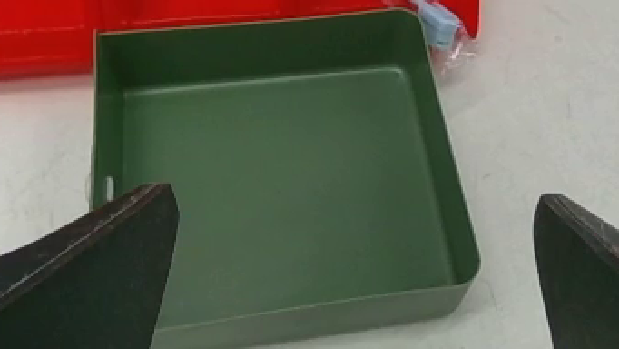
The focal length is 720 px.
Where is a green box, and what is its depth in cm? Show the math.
Position in the image: (296, 135)
Opposite edges: (258, 23), (300, 336)
Apparent size = sqrt((300 - 258)**2 + (336 - 23)**2) = 316 px
Physical size ~ 18.9 cm
Depth = focal length * physical size / apparent size = 720 * 18.9 / 316 = 43.1 cm
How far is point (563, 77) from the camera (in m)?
0.503
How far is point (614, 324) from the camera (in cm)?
9.8
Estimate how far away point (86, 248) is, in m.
0.107
